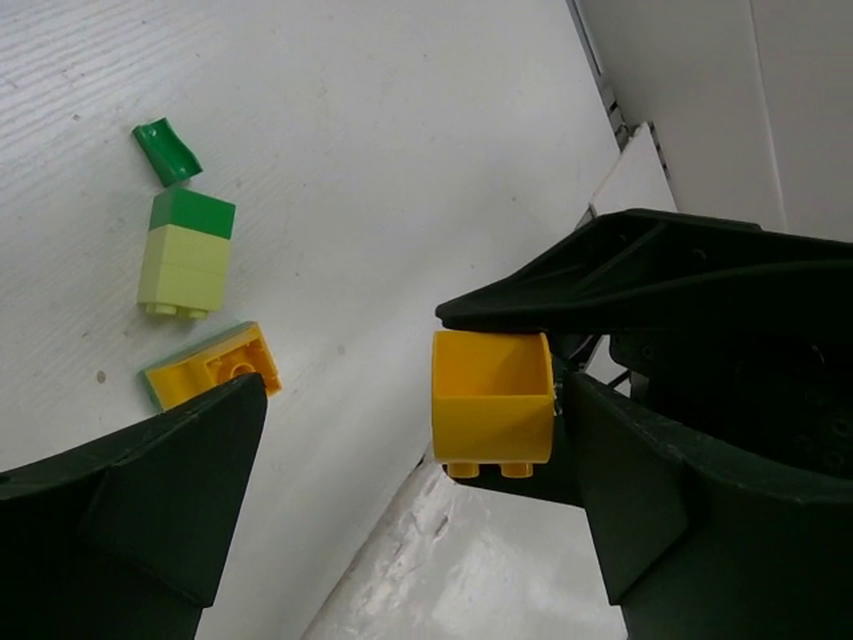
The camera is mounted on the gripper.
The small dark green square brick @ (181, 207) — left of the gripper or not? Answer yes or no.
Yes.

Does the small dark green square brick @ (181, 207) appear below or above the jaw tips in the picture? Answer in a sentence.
The small dark green square brick @ (181, 207) appears above the jaw tips in the picture.

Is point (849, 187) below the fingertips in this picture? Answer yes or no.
No.

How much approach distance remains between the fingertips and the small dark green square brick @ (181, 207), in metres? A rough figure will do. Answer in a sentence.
Along where the gripper points, the separation between its tips and the small dark green square brick @ (181, 207) is 0.12 m.

